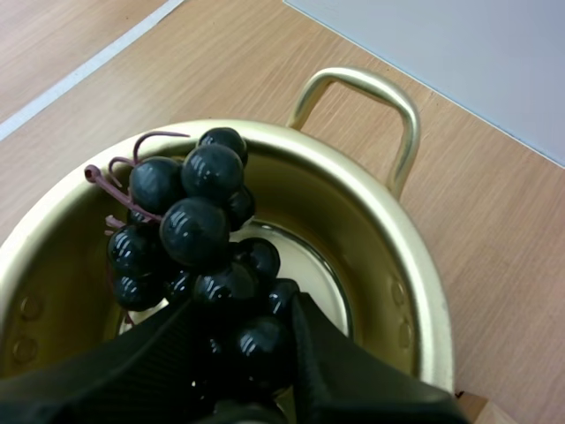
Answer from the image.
**Question:** Is the spot at (310, 21) farther from the camera than the grapes @ (194, 229), or is it the other way around?
**Answer:** The spot at (310, 21) is more distant.

**Question:** Quick one: depth of the spot at (433, 277)? [millimetres] A rough figure will do.
**Answer:** The spot at (433, 277) sits about 112mm away.

**Question:** Tell me how far into the scene the spot at (101, 119) sits, measured from the camera. [millimetres] A rough figure will do.
**Answer:** The spot at (101, 119) sits about 234mm away.

**Question:** depth of the spot at (97, 61)
[millimetres] A rough figure will do.
**Answer:** About 253mm from the camera.

**Question:** The spot at (478, 183) — depth? [millimetres] A rough figure will do.
**Answer:** Somewhere near 206mm.

